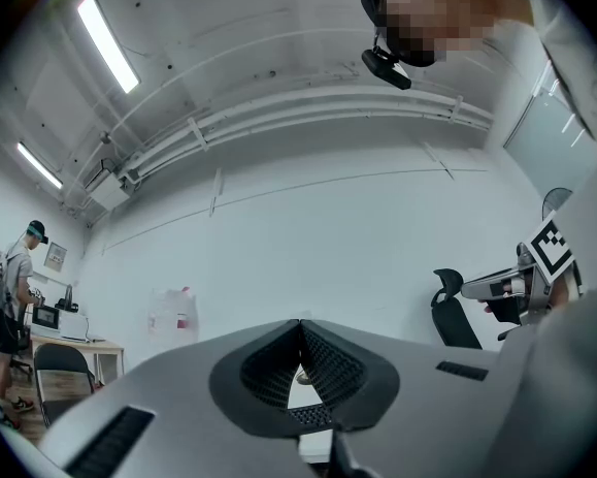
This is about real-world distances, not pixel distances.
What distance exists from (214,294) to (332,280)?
0.866 m

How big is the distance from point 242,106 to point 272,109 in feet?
0.999

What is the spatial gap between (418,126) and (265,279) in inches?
114.92

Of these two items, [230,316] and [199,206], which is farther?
[199,206]

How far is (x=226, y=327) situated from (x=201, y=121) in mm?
1859

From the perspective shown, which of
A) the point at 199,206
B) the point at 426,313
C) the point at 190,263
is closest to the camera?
the point at 426,313

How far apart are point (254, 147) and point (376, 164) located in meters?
1.541

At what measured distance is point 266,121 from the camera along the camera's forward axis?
4.376ft

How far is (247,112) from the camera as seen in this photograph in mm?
1285

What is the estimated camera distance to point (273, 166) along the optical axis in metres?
1.598

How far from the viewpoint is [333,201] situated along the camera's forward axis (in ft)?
4.108

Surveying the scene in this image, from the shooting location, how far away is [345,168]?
1413 millimetres

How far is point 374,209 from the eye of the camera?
1.162 m

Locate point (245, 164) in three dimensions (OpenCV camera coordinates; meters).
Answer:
(-0.629, -0.887, 1.716)

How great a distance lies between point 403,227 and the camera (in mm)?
1050

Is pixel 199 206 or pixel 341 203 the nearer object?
pixel 341 203

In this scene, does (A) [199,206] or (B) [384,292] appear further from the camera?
(A) [199,206]

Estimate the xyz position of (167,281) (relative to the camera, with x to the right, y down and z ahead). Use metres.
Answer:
(-1.221, 0.387, 1.182)

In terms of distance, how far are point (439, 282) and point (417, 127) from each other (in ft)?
7.514

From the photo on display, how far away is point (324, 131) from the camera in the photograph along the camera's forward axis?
5.924ft

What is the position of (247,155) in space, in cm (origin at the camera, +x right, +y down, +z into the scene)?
(-64.4, -106.2, 180.2)

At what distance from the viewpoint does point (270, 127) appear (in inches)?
54.42

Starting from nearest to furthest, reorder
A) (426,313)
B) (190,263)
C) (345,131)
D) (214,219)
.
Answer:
1. (426,313)
2. (190,263)
3. (214,219)
4. (345,131)
